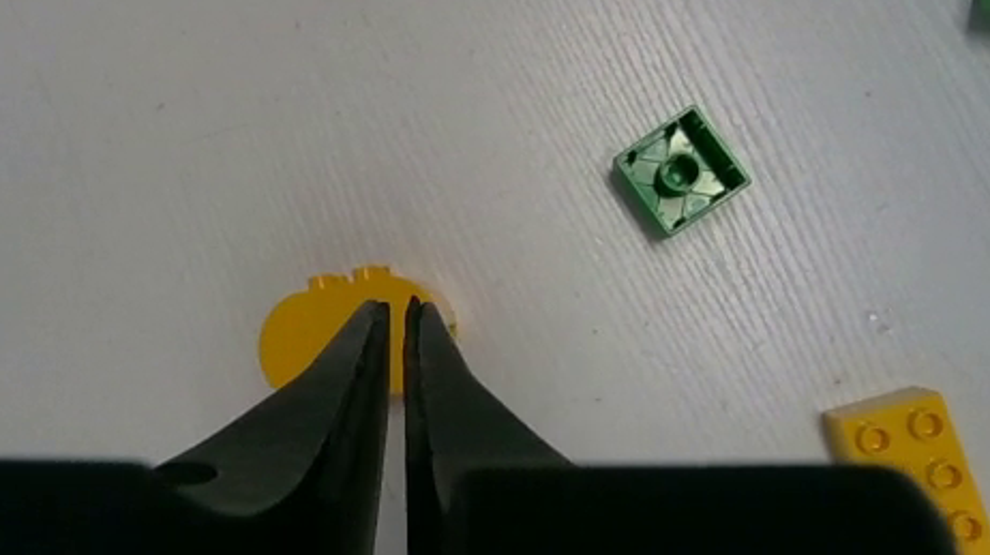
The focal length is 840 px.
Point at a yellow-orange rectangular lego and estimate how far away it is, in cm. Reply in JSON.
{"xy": [901, 429], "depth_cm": 25.8}
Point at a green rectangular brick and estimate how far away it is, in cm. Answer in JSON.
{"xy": [678, 172], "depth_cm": 28.1}
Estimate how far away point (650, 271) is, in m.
0.292
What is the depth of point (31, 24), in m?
0.341
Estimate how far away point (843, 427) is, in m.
0.262
